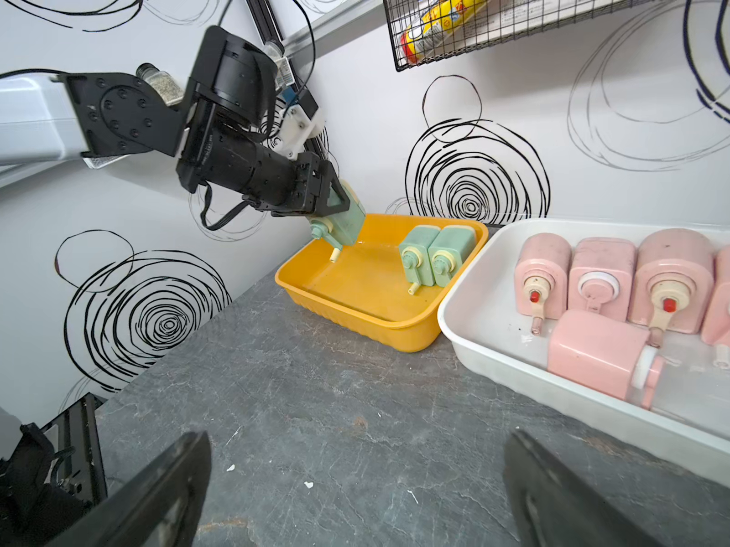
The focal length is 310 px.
the spot at (302, 519) further from lens than the spot at (382, 172)
nope
For this image, is the camera closer to the spot at (48, 224) or not, when compared with the spot at (480, 503)?
nope
whats closer to the camera the spot at (199, 232) or the spot at (540, 291)
the spot at (540, 291)
What's the distance to the spot at (357, 509) from the camera position?
~30.5 cm
